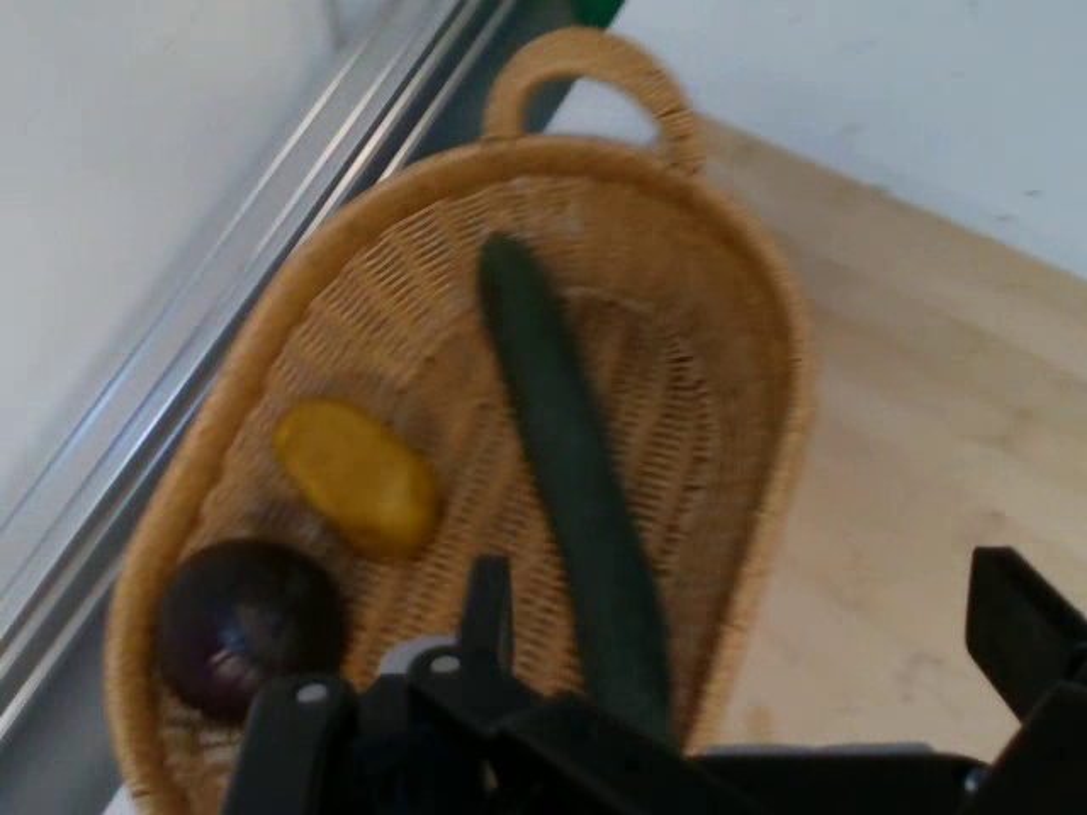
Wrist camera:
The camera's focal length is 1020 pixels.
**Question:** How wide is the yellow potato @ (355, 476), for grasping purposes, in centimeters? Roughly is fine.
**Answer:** 5 centimeters

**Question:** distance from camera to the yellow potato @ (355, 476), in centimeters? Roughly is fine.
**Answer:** 45 centimeters

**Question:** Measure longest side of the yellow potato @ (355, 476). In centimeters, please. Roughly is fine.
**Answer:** 9 centimeters

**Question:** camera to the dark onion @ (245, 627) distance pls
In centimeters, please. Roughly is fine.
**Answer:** 42 centimeters

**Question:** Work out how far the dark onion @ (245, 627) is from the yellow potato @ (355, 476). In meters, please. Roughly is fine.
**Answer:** 0.08 meters

